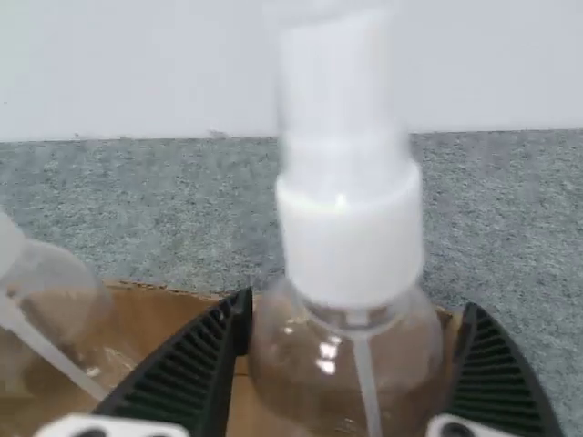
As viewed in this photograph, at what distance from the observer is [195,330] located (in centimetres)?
10.6

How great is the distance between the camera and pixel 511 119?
1.129ft

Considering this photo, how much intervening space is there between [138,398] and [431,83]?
0.318 metres

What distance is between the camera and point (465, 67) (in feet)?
1.050

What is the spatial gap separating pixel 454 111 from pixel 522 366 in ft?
0.956

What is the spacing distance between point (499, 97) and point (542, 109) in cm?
3.7

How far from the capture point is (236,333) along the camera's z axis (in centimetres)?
11.0

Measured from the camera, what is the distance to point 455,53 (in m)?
0.313

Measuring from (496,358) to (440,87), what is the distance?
28.4 centimetres

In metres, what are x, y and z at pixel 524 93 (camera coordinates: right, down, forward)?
(0.180, -0.101, 0.331)

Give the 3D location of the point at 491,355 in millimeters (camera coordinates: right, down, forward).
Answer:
(44, 31, 95)

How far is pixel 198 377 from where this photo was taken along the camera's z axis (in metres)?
0.092

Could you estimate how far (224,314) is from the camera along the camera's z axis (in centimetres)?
11.2

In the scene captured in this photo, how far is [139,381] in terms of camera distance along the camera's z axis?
0.086 meters

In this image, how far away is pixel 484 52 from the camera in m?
0.312

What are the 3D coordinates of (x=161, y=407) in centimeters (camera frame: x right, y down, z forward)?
(-2.7, 3.8, 8.2)

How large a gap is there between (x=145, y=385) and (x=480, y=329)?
0.263ft
